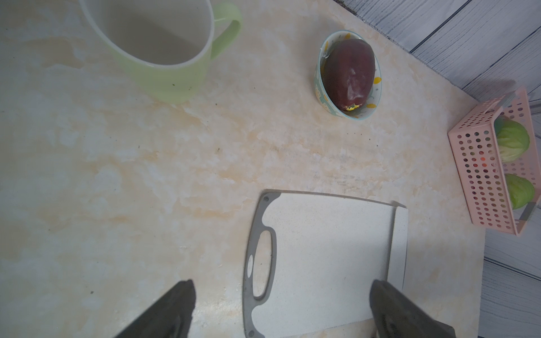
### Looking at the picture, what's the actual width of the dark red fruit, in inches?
2.8 inches.

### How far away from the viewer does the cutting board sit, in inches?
13.0 inches.

